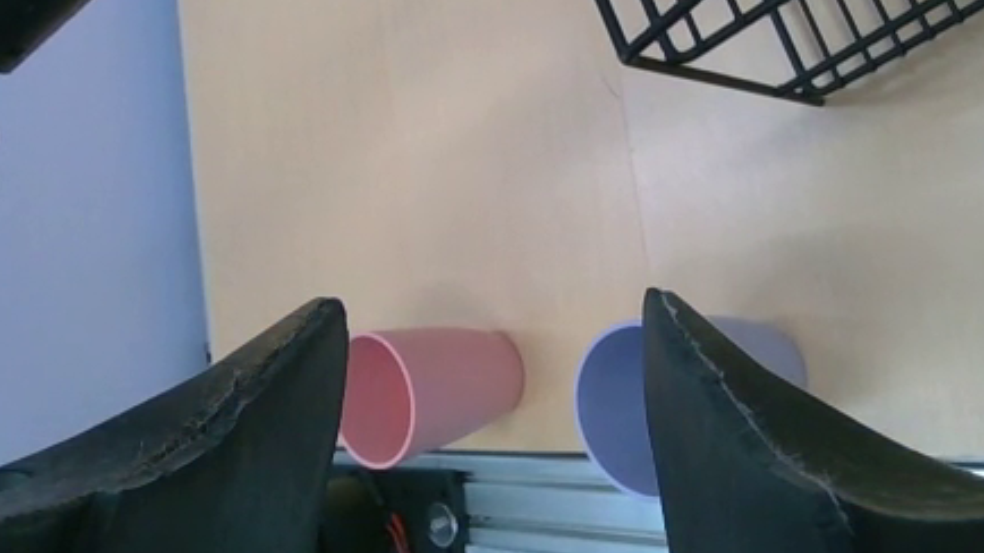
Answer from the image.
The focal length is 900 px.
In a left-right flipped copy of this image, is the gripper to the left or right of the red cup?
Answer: left
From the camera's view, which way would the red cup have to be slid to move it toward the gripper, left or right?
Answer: right
